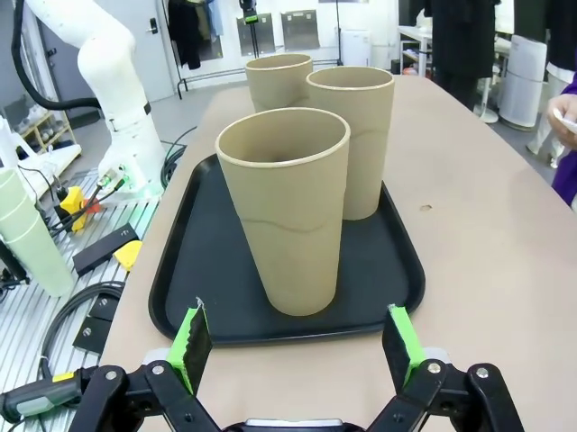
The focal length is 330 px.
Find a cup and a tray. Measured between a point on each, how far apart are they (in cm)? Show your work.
Cup: at (271, 150), depth: about 24.7 cm
Tray: at (207, 263), depth: about 33.9 cm
Difference across the image: about 12.3 cm
Depth difference = 33.9 - 24.7 = 9.2 cm
Straight-line distance = sqrt(difference across the image^2 + depth difference^2) = sqrt(12.3^2 + 9.2^2) = 15.4 cm
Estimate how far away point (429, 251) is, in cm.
32.2
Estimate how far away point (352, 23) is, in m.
3.378
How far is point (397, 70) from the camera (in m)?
3.371
